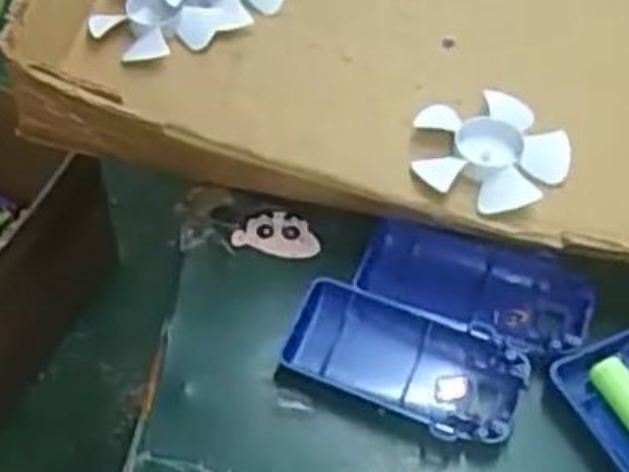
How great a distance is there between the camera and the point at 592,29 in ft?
1.68

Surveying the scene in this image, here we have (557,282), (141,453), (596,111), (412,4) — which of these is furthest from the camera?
(412,4)

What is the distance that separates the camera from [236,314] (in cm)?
41.0

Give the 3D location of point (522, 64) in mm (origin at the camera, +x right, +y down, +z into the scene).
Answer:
(103, -85, 499)

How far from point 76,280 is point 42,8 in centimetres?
86.8

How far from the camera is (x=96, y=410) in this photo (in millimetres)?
1171

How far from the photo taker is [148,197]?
1.43m

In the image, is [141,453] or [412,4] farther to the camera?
[412,4]

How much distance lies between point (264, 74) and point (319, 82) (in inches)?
1.13

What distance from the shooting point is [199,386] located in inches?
15.42

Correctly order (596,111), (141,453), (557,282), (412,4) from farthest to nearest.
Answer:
1. (412,4)
2. (596,111)
3. (557,282)
4. (141,453)

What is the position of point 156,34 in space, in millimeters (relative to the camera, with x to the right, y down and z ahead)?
(-84, -106, 501)

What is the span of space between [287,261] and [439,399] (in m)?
0.09

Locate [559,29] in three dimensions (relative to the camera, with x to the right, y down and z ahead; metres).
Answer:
(0.123, -0.105, 0.512)

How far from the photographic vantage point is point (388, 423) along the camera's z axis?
38.7cm

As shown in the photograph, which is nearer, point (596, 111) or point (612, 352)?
point (612, 352)

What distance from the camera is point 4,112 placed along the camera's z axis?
119.3 centimetres

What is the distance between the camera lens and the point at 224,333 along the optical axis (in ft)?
1.33

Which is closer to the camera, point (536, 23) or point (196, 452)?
point (196, 452)

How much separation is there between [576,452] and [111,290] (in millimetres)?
980

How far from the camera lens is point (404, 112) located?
480mm

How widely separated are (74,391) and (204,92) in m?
0.79

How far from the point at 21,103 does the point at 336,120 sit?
15.5 cm
